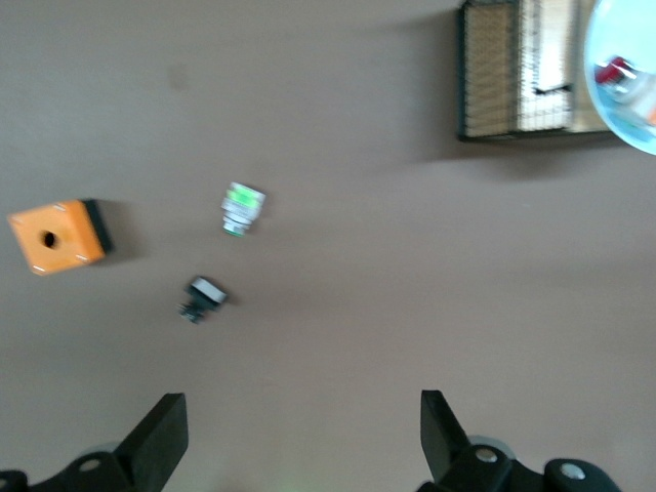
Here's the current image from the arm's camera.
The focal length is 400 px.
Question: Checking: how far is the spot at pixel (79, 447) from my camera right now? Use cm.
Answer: Estimated at 63.1 centimeters.

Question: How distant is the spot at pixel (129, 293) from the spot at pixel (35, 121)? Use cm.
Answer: Close to 25.4 centimeters.

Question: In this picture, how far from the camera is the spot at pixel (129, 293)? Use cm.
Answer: Its depth is about 56.5 centimeters.

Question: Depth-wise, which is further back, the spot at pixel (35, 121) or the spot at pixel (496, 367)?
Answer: I'd go with the spot at pixel (496, 367).

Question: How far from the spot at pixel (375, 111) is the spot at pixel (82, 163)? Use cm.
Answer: That's roughly 39.1 centimeters.

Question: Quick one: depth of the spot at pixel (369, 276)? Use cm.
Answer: Around 55.7 centimeters.

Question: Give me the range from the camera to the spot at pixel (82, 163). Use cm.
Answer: 52.2 centimeters or so.

